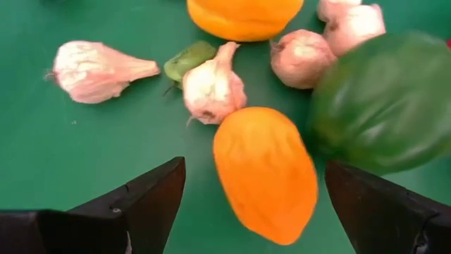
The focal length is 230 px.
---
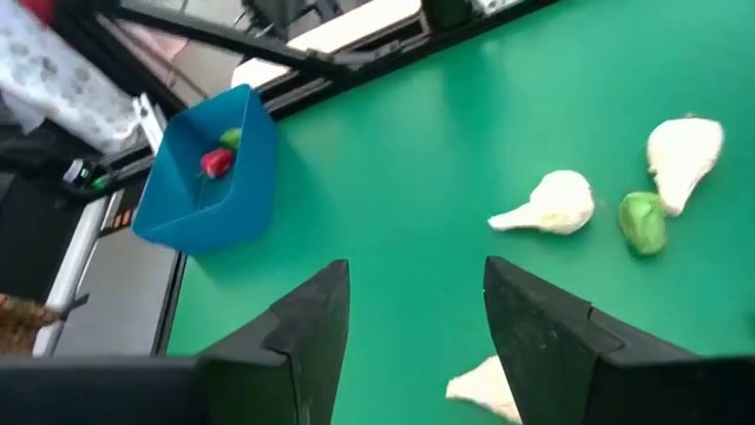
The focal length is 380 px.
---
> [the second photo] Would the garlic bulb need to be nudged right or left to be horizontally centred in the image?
left
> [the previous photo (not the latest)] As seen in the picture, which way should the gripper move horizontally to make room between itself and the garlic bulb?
right
